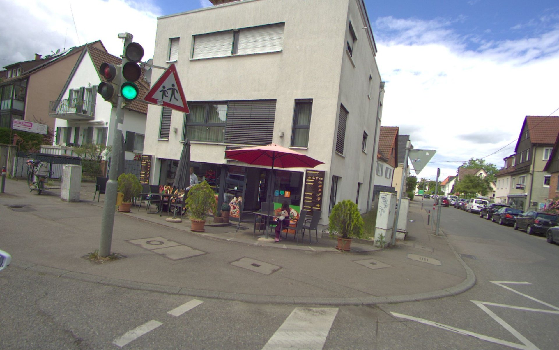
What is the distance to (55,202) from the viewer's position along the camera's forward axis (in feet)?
29.6

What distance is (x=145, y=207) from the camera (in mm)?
11566

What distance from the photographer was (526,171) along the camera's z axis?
1307 inches

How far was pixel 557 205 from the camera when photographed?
2429 centimetres

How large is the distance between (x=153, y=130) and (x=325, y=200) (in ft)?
28.2

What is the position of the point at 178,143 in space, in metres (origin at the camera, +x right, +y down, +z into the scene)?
(-4.40, -1.62, 12.39)

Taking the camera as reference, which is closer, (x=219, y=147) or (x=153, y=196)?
(x=153, y=196)

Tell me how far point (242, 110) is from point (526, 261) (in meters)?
10.8

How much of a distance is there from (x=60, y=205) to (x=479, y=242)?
15.7 m

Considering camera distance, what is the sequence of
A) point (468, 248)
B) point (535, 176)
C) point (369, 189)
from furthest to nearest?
point (535, 176) → point (369, 189) → point (468, 248)

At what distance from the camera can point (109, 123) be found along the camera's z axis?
1872 centimetres

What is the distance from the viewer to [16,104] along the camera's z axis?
2563 centimetres

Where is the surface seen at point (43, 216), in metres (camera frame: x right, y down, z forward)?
(-5.78, 0.79, 7.00)

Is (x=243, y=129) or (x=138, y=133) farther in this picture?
(x=138, y=133)

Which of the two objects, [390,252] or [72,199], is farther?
[72,199]

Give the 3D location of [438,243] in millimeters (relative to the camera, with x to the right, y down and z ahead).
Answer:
(5898, 2156, 10708)

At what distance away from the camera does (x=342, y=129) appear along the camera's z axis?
35.3 ft

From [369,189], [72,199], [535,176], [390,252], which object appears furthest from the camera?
[535,176]

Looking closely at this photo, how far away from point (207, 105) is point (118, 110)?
7.96 m

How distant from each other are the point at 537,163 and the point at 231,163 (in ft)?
124

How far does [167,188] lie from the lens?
13.0m

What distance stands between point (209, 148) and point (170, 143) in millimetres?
2175

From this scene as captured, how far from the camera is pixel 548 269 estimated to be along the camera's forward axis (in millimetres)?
8105
